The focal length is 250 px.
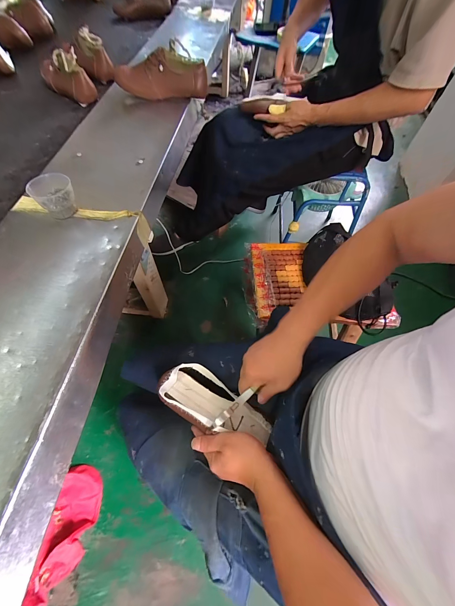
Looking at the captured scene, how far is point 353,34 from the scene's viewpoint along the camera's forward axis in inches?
24.85

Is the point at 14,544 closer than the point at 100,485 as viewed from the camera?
Yes

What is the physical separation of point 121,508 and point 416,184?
5.793 feet

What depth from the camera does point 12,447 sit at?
27.2 cm

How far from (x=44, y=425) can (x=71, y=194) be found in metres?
0.355

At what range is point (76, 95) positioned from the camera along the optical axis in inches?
27.13

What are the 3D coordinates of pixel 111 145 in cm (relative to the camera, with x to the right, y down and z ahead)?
(-25.3, -34.5, 55.4)

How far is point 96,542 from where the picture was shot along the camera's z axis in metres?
0.719

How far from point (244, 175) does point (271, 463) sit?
0.810m

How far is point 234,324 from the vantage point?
1091mm

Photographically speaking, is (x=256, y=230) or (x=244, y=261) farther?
(x=256, y=230)

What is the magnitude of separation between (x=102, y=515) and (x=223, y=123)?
127.0 centimetres

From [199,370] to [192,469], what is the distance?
0.499 feet

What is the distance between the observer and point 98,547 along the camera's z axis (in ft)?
2.342

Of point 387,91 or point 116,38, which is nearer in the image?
point 387,91

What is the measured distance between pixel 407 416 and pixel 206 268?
1.007 meters

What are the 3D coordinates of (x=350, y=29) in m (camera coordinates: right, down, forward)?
(0.299, -0.668, 0.616)

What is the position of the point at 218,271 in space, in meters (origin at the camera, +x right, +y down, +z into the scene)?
(-0.040, -0.147, 1.179)

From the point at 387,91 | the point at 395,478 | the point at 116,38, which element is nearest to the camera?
the point at 395,478

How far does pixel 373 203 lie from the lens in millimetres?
1465

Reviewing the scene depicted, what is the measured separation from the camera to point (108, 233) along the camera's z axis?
0.417 m

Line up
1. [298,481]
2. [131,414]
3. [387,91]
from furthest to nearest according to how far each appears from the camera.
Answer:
[387,91]
[131,414]
[298,481]

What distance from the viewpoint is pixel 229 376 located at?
45.2cm
